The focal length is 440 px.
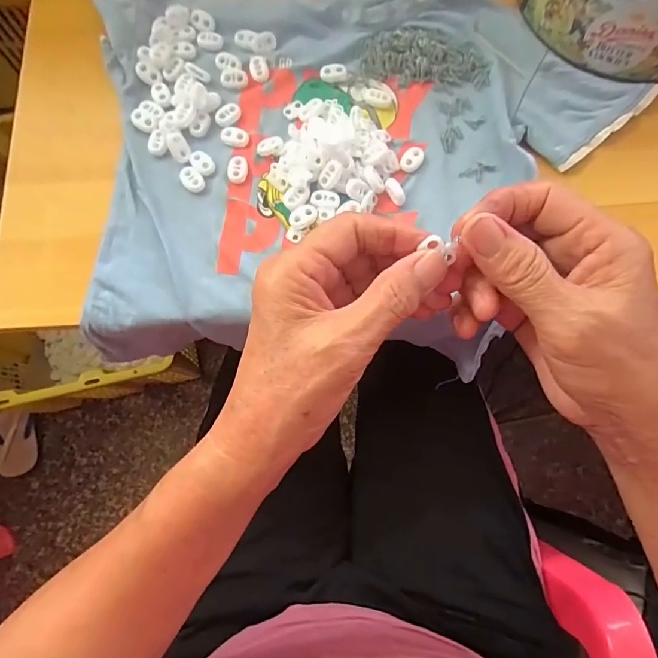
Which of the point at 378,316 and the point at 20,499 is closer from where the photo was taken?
the point at 378,316

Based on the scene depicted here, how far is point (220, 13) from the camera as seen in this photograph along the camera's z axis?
0.380 m

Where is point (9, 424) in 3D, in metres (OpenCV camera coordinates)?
(-0.584, 0.175, 0.804)

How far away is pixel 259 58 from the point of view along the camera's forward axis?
370mm

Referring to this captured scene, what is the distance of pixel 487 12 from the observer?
1.239 feet

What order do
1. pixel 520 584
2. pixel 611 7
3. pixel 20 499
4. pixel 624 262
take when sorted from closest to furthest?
pixel 624 262 < pixel 611 7 < pixel 520 584 < pixel 20 499

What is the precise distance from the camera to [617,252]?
18.8cm

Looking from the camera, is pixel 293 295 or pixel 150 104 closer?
pixel 293 295

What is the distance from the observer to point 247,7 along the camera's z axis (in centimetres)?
38.1

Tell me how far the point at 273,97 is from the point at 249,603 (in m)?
0.424

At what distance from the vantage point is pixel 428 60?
368 millimetres

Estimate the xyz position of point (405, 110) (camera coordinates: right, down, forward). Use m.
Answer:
(0.063, -0.181, 0.364)

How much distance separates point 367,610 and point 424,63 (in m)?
0.456

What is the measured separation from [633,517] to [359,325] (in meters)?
0.190

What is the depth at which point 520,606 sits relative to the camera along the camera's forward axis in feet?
1.190

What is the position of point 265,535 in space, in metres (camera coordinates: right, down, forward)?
(-0.056, 0.182, 0.387)

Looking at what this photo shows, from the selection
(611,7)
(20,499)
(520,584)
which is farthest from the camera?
(20,499)

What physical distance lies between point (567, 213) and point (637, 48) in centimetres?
25.8

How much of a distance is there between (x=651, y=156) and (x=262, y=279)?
35.5 cm

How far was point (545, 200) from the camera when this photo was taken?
0.654 feet

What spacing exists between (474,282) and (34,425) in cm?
87.9

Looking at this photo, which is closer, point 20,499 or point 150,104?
point 150,104

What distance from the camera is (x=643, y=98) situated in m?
0.358
